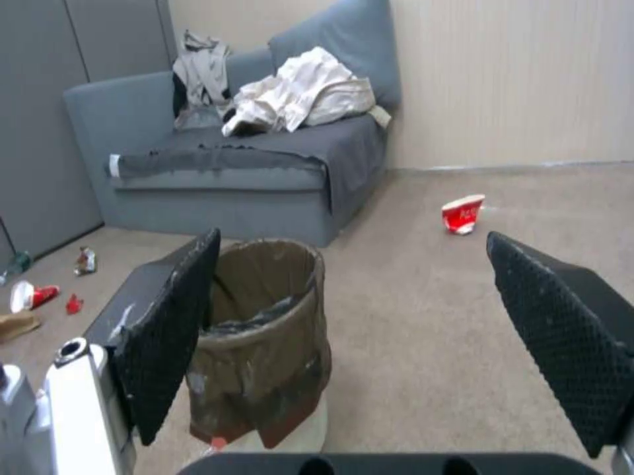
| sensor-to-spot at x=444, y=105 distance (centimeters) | 155 |
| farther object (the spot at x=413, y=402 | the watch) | Watch not found |
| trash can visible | Yes |
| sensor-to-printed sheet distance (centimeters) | Not in the image |
